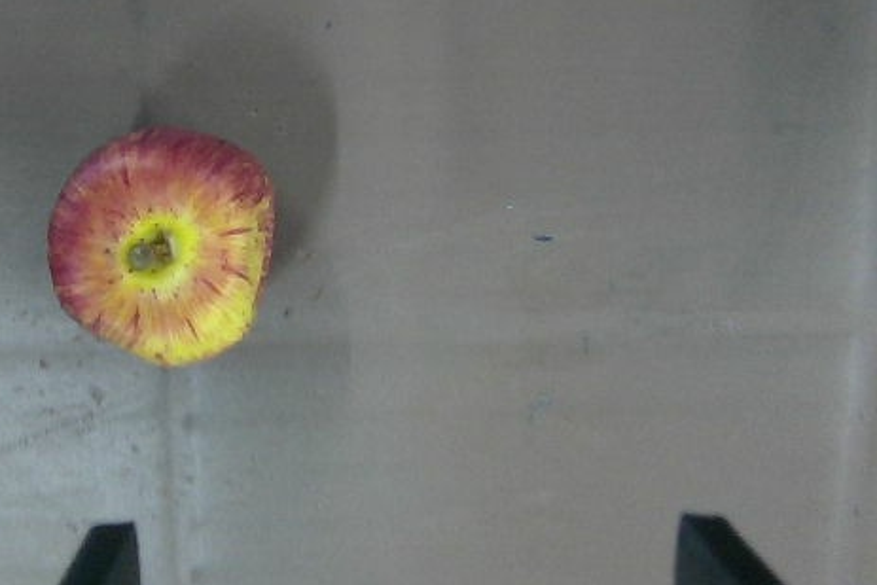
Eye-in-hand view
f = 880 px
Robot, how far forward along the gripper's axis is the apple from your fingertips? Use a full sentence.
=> The gripper's remaining advance to be level with the apple is 8.7 centimeters.
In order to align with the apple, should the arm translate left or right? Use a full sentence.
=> From the hand's current position, the apple is to the left.
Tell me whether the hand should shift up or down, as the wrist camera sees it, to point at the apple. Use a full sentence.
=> For the jaws to point directly at the apple, the camera frame direction is up.
